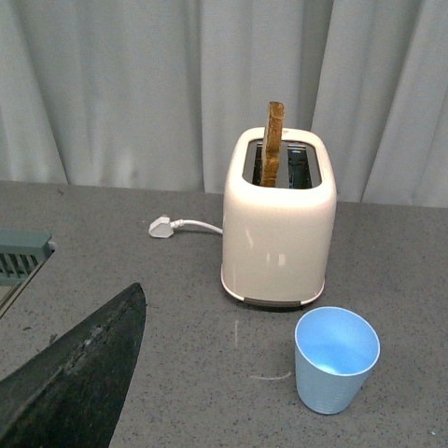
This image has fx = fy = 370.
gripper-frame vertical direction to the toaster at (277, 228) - down
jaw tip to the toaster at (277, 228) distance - 30.9 cm
